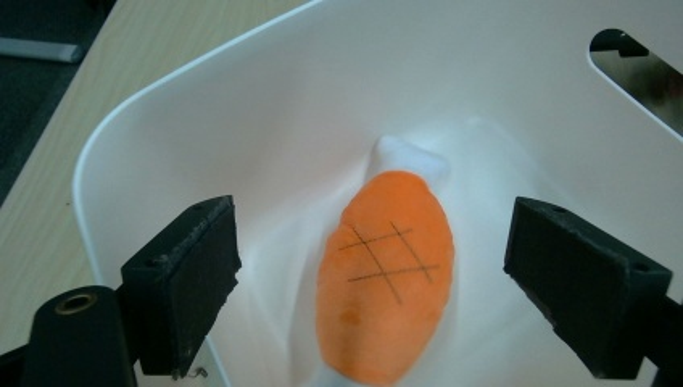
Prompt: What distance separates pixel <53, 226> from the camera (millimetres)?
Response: 264 mm.

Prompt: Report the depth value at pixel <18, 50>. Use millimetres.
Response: 1164 mm.

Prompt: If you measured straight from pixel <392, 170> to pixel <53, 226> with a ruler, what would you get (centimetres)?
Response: 25.8 cm.

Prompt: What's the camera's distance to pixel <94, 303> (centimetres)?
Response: 6.0 cm.

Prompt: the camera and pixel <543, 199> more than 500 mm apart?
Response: No.

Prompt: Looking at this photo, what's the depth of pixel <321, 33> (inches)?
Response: 6.2 in.

